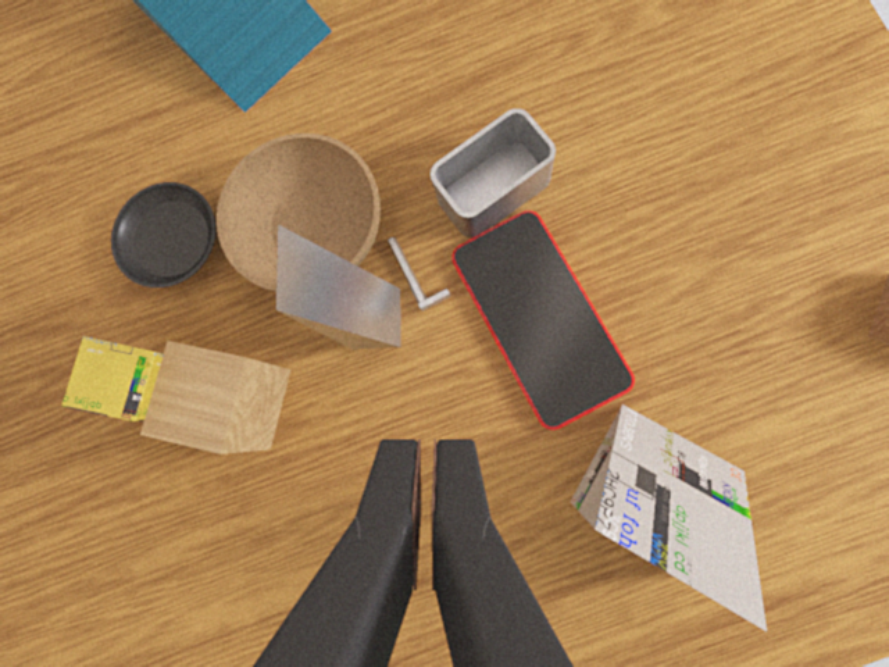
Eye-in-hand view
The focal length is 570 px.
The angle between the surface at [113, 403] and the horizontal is 13 degrees.
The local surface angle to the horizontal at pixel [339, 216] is 0 degrees.
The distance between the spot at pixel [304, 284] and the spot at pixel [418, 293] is 5.1 inches.
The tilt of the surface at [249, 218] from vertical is 52 degrees.
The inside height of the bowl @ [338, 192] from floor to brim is 1.2 inches.
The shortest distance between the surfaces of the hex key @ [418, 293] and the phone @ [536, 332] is 0.5 inches.
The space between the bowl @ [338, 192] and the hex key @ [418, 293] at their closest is 0.6 inches.
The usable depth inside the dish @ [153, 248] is 0.4 inches.
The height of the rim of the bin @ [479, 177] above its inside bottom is 1.7 inches.
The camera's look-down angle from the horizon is 79 degrees.
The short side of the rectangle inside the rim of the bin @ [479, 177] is 1.7 inches.
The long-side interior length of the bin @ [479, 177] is 3.1 inches.
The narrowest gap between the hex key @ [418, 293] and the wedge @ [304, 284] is 0.3 inches.
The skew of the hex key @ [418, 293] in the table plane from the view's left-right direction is 63 degrees.
